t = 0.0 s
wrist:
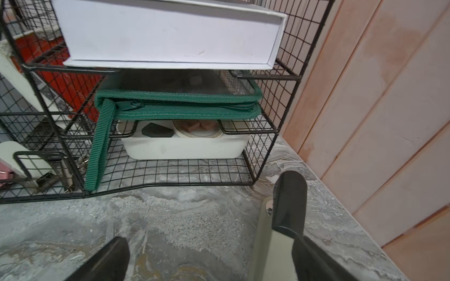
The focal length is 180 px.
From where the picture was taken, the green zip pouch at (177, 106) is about 19 cm away.
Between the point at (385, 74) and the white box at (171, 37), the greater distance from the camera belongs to the point at (385, 74).
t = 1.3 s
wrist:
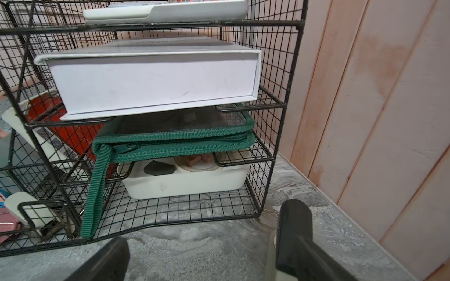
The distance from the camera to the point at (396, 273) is 20 cm.
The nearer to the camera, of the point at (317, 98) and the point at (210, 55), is the point at (210, 55).
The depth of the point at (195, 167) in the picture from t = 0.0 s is 27 cm.
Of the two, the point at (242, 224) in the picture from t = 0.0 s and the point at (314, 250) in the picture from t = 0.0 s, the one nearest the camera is the point at (314, 250) in the picture from t = 0.0 s.
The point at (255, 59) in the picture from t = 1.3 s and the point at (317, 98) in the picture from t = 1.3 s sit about 22 cm from each other.
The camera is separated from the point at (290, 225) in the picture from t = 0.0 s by 16 cm.
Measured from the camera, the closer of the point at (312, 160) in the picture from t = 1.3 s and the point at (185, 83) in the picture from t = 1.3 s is the point at (185, 83) in the picture from t = 1.3 s.
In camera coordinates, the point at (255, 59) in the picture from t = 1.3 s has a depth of 16 cm.
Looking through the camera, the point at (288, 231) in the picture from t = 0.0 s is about 16 cm away.
